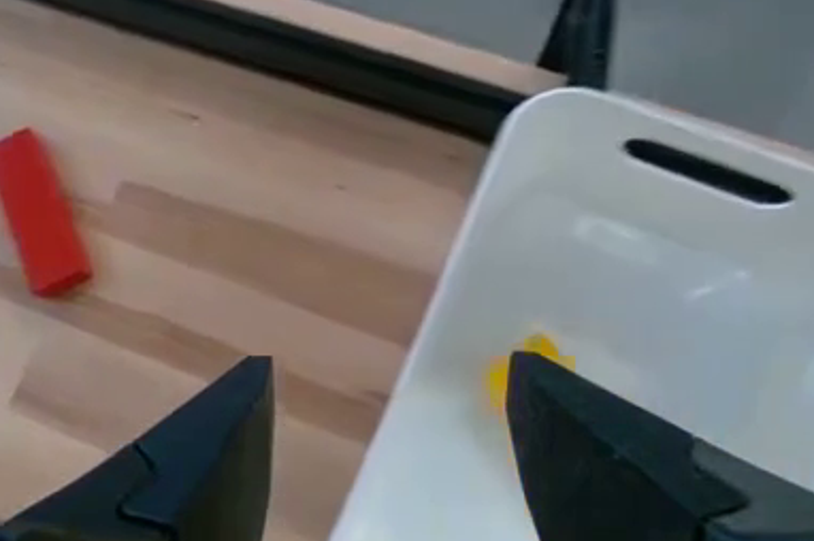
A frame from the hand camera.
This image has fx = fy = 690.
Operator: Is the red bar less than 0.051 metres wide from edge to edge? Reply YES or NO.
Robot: YES
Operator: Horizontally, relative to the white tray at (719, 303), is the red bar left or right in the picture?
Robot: left
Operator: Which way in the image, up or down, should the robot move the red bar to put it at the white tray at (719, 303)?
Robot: down
